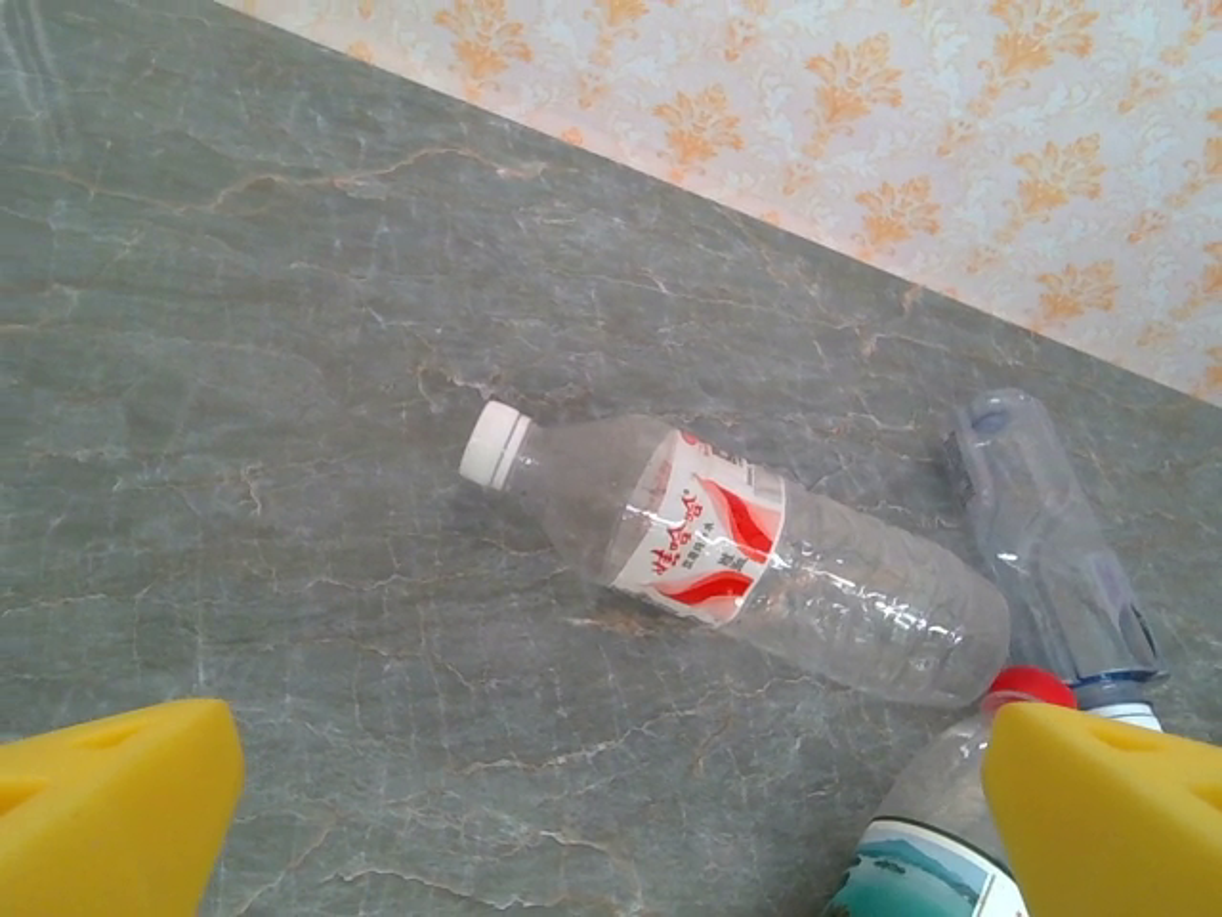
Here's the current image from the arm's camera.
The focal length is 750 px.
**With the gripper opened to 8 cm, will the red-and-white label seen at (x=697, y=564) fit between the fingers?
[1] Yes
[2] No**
[1] Yes

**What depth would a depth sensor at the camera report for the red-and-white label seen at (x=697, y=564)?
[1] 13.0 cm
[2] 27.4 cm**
[2] 27.4 cm

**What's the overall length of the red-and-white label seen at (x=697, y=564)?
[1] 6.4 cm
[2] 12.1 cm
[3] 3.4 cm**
[1] 6.4 cm

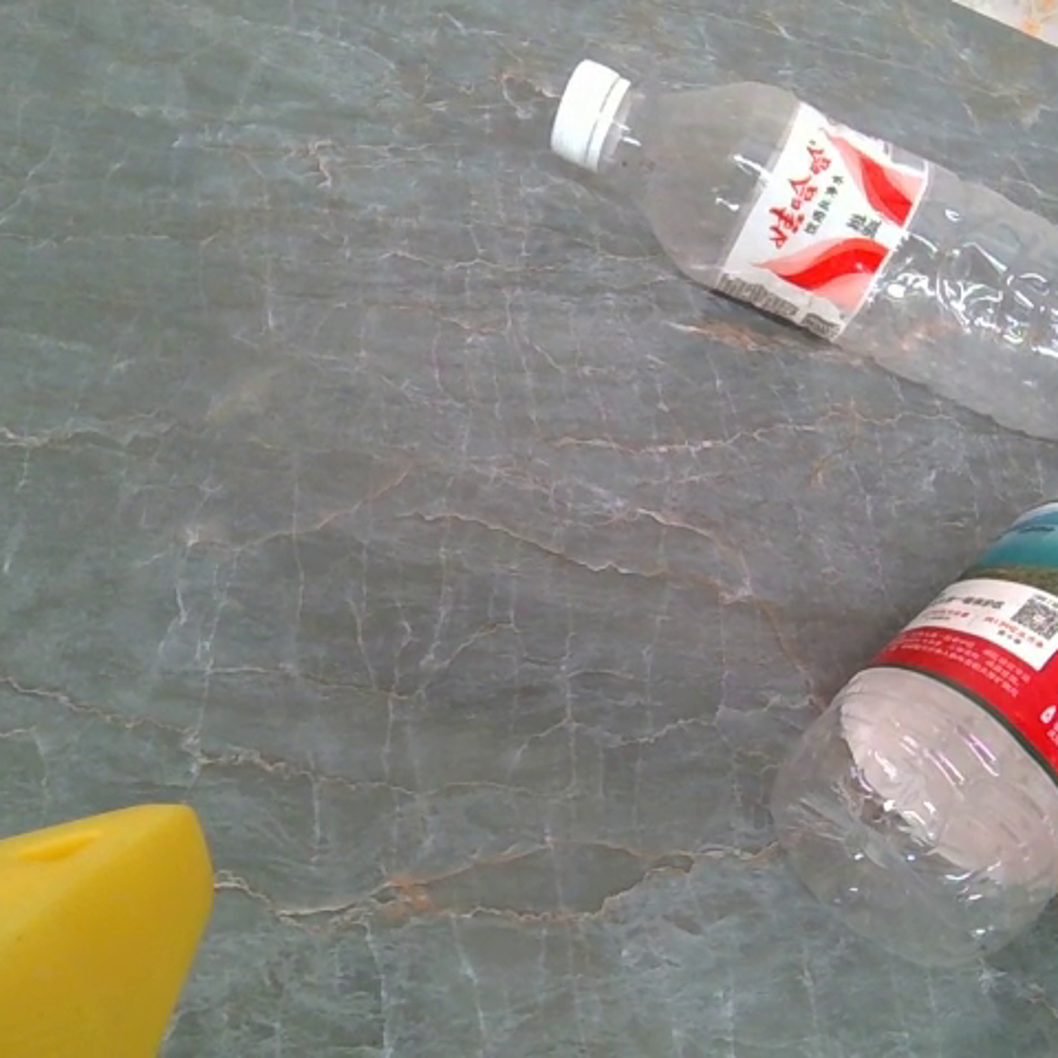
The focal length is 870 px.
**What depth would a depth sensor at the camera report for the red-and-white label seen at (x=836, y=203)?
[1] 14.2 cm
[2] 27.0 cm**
[2] 27.0 cm

